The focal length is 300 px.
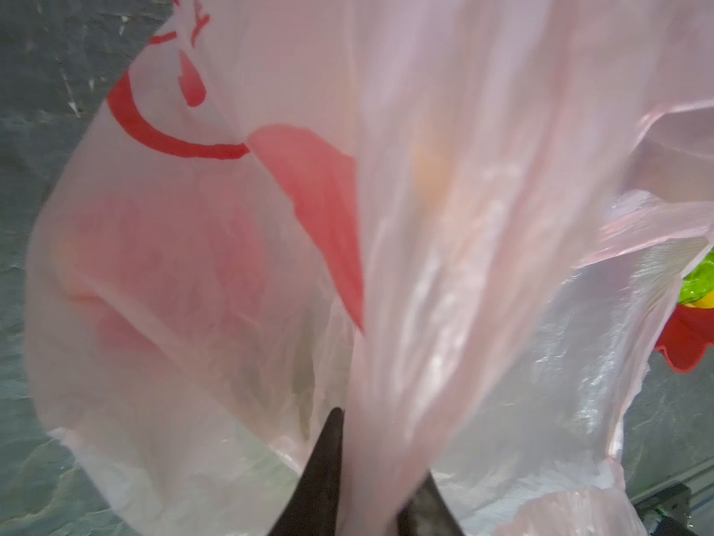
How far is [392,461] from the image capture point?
0.074 m

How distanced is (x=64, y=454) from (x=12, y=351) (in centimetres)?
5.4

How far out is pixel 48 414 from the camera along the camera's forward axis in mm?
152

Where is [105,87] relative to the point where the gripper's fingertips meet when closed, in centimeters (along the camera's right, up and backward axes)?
(-12.1, 12.7, -4.6)

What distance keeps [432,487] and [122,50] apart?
0.678 feet

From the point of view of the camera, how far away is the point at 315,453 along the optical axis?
0.076m

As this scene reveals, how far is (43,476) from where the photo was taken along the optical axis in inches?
6.16

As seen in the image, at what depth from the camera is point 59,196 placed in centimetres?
14.1

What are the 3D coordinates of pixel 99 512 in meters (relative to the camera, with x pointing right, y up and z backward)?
(-0.136, -0.120, -0.168)

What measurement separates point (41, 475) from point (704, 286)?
0.447m

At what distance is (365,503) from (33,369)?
0.175 meters

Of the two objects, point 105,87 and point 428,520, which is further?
point 105,87

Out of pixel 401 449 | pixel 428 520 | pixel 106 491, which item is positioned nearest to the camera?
pixel 428 520

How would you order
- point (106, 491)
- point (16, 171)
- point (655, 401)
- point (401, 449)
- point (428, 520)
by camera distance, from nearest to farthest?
point (428, 520)
point (401, 449)
point (16, 171)
point (106, 491)
point (655, 401)

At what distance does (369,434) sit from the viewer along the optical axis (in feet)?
0.275

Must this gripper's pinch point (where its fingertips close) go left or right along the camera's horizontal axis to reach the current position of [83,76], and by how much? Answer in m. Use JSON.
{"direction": "left", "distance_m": 0.129}

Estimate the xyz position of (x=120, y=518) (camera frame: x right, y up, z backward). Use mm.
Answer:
(-127, -126, -171)

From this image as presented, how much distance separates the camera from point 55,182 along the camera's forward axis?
0.462 ft

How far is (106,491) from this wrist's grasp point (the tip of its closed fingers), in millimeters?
161

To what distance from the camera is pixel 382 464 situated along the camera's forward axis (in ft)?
0.244

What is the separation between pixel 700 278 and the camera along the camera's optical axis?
22.5 cm

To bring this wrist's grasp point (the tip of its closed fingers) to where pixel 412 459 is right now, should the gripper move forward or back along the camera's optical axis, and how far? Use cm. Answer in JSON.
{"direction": "back", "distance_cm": 2.0}

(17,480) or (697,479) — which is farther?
(697,479)

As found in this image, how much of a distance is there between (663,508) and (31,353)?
0.657m

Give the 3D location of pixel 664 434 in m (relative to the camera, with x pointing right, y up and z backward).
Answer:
(0.426, -0.215, -0.412)

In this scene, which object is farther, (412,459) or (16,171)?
(16,171)

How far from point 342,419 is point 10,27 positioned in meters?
0.203
